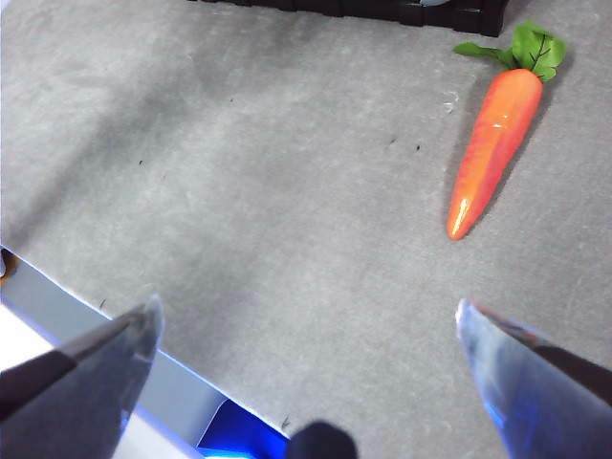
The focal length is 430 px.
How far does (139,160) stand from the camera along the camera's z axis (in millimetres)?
481

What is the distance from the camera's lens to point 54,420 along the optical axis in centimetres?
8.3

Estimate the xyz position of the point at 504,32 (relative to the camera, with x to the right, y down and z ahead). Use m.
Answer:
(0.173, -0.179, 0.394)

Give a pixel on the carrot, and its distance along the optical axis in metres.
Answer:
[493,143], 0.323 metres

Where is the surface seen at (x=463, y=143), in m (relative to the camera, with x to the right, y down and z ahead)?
(0.126, -0.071, 0.363)

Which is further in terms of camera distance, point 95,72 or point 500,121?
point 95,72

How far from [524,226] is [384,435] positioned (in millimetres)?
181

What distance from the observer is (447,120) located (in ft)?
1.23

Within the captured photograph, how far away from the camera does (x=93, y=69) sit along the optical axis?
579 millimetres

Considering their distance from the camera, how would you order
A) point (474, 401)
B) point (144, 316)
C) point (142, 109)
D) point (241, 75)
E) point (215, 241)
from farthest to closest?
point (142, 109), point (241, 75), point (215, 241), point (474, 401), point (144, 316)

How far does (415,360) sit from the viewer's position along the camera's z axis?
31.0 cm

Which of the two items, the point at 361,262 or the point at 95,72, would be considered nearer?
the point at 361,262

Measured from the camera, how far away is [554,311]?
0.961 ft

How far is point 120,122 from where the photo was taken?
1.697 ft

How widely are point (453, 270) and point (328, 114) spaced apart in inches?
7.67

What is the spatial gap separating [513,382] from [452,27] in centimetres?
39.2

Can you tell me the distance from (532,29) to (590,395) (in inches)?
13.13

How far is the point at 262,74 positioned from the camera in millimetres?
472
